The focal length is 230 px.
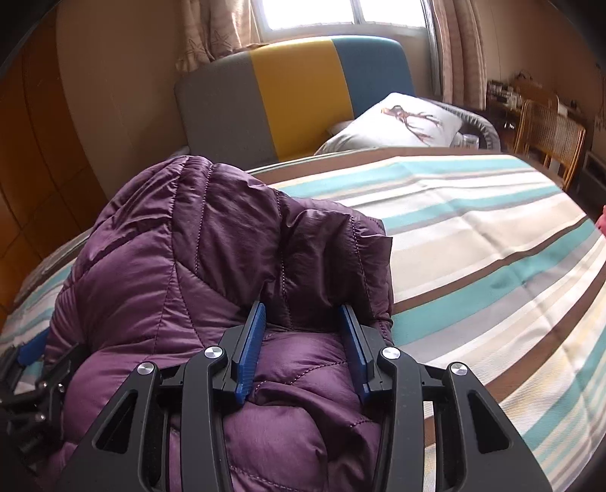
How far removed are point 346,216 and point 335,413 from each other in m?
0.096

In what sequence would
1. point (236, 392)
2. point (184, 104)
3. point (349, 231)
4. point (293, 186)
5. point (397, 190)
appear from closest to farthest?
point (236, 392) < point (349, 231) < point (397, 190) < point (293, 186) < point (184, 104)

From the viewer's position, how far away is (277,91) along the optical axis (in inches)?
32.73

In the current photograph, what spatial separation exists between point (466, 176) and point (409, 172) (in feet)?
0.291

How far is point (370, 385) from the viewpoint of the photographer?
2.62 inches

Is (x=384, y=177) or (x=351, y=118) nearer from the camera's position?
(x=384, y=177)

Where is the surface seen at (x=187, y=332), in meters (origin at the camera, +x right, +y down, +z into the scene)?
(-0.059, 0.040, 0.102)

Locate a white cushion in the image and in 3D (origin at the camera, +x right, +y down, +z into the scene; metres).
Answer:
(398, 121), at (0.291, -0.412, 0.600)

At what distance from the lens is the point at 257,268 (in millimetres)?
122

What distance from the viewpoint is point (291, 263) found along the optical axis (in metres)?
0.124

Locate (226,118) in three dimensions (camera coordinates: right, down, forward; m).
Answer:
(-0.341, -0.593, 0.860)

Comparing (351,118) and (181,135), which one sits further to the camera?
(181,135)

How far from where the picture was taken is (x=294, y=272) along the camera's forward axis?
0.400 ft

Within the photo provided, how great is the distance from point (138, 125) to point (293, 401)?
1.637 meters

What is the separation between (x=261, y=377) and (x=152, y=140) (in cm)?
157.0

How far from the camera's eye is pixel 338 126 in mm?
897

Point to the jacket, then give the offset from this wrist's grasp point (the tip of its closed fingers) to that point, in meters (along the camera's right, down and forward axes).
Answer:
(227, 265), offset (-0.042, -0.031, -0.009)

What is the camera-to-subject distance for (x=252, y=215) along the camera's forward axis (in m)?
0.130

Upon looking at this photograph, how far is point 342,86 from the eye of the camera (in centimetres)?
85.1
